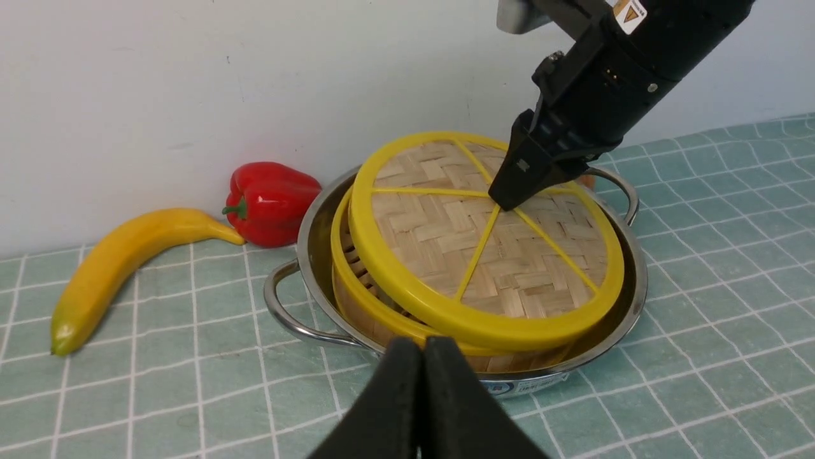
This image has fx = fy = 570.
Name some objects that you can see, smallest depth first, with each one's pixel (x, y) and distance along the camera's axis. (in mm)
metal bowl with handles: [313, 259], 447 mm
yellow banana: [87, 297], 456 mm
red bell pepper: [267, 203], 510 mm

